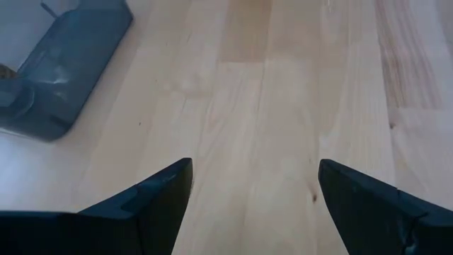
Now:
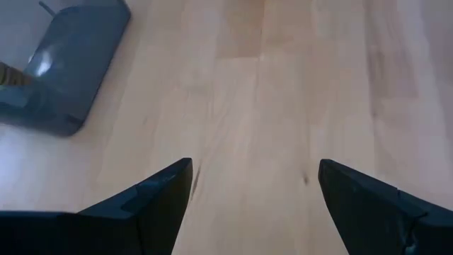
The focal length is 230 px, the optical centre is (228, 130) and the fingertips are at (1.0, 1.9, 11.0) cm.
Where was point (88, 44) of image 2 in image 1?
[85, 44]
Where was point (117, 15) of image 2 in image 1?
[119, 17]
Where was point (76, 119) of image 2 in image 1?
[65, 122]
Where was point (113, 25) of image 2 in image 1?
[113, 26]
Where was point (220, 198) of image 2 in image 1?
[217, 206]
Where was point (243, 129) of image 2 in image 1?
[244, 134]
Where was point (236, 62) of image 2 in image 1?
[239, 66]
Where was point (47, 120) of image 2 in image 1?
[34, 122]
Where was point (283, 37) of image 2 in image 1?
[289, 41]
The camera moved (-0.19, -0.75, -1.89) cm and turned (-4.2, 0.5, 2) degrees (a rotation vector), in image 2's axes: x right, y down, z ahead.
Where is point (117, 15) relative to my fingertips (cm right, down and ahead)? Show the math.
In image 1: (119, 17)
Lens distortion: small
Without the rotation = (119, 17) rotated by (4.2, -0.5, -2) degrees = (108, -1)
Parallax in y = -1 − 15 = -16 px
Pixels from centre = -1 − 130 = -131 px
Depth = (focal length × move down − pixels from centre × move ahead) / parallax = (230 × (-0.75) − (-131) × (-1.89)) / (-16) = (-172.5 − 247.59) / (-16) = -420.09 / (-16) = 26.3 cm
Right of the camera ≈ -12.8 cm
Down from the camera ≈ -13.3 cm
Offset = (right, down, depth) − fingertips = (-12.8, -13.3, 26.3) − (1.0, 1.9, 11.0) = (-13.8, -15.2, 15.3) cm
Between the fingers? no
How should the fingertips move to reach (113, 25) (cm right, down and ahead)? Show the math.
In image 1: (113, 26)
Lens distortion: small
Without the rotation = (113, 26) rotated by (4.2, -0.5, -2) degrees = (102, 9)
Parallax in y = 9 − 25 = -16 px
Pixels from centre = 9 − 130 = -121 px
Depth = (focal length × move down − pixels from centre × move ahead) / parallax = (230 × (-0.75) − (-121) × (-1.89)) / (-16) = (-172.5 − 228.69) / (-16) = -401.19 / (-16) = 25.1 cm
Right of the camera ≈ -12.7 cm
Down from the camera ≈ -11.6 cm
Offset = (right, down, depth) − fingertips = (-12.7, -11.6, 25.1) − (1.0, 1.9, 11.0) = (-13.7, -13.5, 14.1) cm
Between the fingers? no
